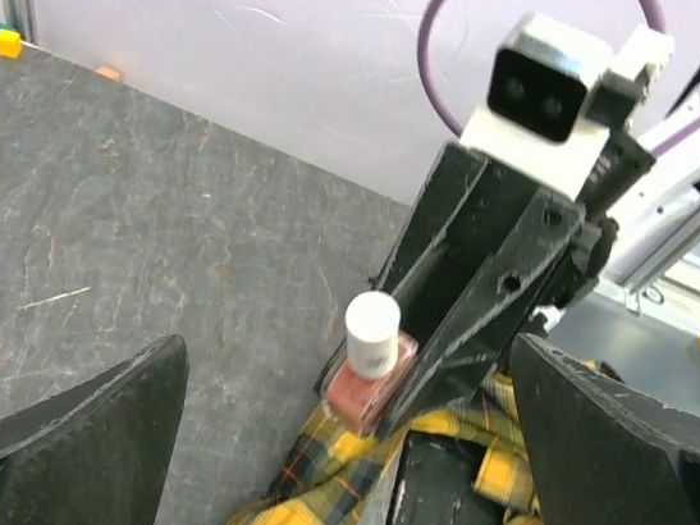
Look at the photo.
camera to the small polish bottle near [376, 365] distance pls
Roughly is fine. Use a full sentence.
Seen from the camera, the small polish bottle near [376, 365] lies at a depth of 18 centimeters.
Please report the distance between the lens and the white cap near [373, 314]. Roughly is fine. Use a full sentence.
From where the picture was taken, the white cap near [373, 314] is about 16 centimeters away.
